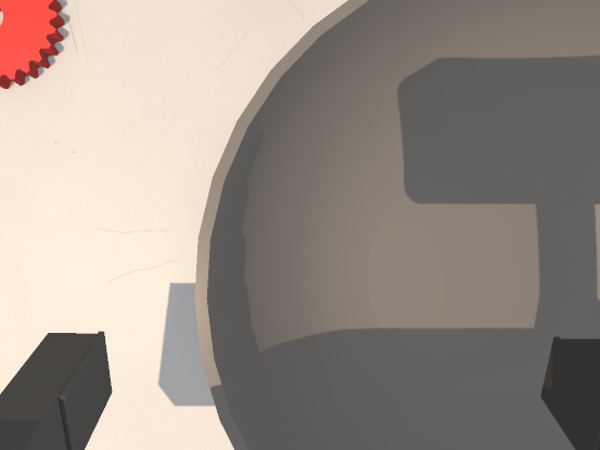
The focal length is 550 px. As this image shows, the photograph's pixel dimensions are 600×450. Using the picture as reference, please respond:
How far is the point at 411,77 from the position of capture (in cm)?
17.3

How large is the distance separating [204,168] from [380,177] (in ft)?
0.200

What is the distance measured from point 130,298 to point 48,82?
0.080 meters

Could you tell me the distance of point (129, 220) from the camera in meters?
0.188

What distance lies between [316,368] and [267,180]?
63mm

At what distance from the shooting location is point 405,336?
188mm

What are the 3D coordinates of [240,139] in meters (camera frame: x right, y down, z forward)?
(-0.015, -0.021, 0.135)

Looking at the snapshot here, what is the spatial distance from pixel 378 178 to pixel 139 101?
8.7 cm

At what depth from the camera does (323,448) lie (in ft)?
0.530

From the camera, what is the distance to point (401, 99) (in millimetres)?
177

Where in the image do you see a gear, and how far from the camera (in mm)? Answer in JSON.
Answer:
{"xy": [11, 39], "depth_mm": 181}

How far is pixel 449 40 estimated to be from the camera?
0.167m

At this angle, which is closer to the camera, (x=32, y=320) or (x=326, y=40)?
(x=326, y=40)

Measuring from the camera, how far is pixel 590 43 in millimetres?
166

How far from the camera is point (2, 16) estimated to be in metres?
0.188

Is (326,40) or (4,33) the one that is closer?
(326,40)

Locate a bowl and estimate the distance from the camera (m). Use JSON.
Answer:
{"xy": [426, 239], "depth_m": 0.190}

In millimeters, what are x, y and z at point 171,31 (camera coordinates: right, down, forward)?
(-45, -67, 191)
